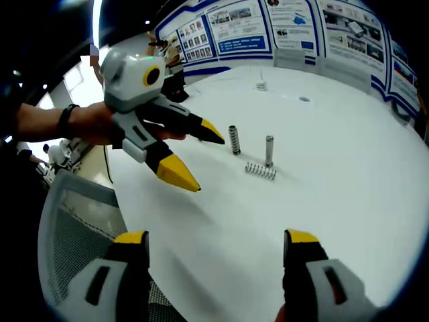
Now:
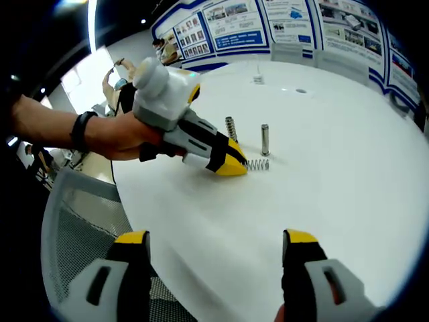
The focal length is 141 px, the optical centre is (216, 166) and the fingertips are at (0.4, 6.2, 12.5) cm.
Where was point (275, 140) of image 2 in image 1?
[279, 151]
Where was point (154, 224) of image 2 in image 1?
[153, 226]
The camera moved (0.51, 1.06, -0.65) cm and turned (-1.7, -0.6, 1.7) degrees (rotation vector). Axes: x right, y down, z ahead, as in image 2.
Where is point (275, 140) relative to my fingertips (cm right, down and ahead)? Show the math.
Match in image 1: (279, 151)
Lens distortion: small
Without the rotation = (279, 151) rotated by (1.7, 0.6, -1.7) degrees = (280, 145)
Parallax in x = 280 − 275 = 5 px, too small to triangulate
Depth by eye ≈ 25.0 cm
Right of the camera ≈ 11.1 cm
Down from the camera ≈ -4.9 cm
From the fingertips = (right, down, depth) − fingertips = (11.1, -4.9, 25.0) − (0.4, 6.2, 12.5) = (10.7, -11.1, 12.5) cm
Between the fingers? no
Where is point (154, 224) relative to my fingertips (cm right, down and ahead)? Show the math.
Match in image 1: (153, 226)
Lens distortion: too large to triangulate
Depth by eye ≈ 19.8 cm
Right of the camera ≈ -10.1 cm
Down from the camera ≈ 9.4 cm
From the fingertips = (right, down, depth) − fingertips = (-10.1, 9.4, 19.8) − (0.4, 6.2, 12.5) = (-10.5, 3.2, 7.3) cm
Between the fingers? no
